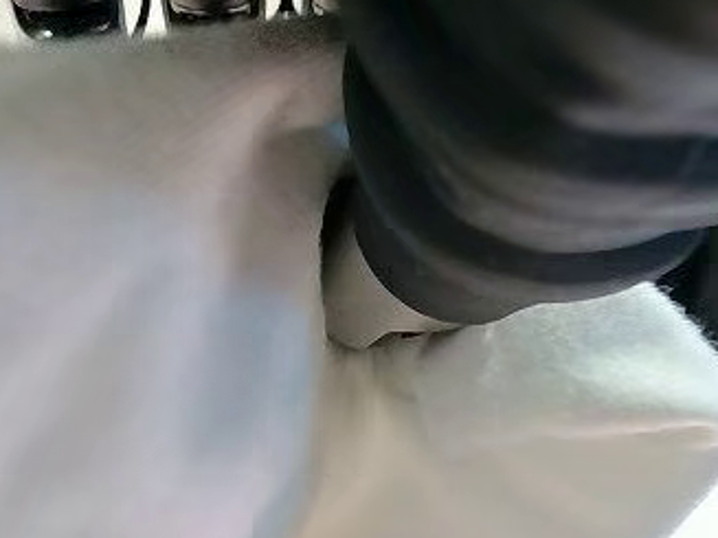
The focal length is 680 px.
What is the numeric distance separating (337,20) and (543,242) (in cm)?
3.2

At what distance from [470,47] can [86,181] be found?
0.044 m

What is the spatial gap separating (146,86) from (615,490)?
83 mm

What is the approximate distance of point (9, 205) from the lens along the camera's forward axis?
0.072m

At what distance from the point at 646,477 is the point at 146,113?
0.082 meters

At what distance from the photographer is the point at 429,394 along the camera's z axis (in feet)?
0.318

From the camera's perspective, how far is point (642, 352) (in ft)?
0.315

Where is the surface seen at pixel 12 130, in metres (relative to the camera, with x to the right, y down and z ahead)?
(-0.038, -0.015, 0.073)

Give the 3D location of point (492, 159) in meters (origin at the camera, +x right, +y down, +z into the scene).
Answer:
(0.011, -0.009, 0.059)

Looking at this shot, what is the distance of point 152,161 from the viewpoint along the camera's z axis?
7.6 cm

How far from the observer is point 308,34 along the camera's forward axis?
0.253ft

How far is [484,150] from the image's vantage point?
5.9cm

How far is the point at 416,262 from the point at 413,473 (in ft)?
0.139

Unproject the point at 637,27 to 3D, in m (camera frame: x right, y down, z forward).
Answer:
(0.017, -0.015, 0.047)

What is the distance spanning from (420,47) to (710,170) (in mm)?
25

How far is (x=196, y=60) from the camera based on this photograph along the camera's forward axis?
77 mm

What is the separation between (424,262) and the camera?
72 millimetres

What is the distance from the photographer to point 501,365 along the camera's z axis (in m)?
0.093
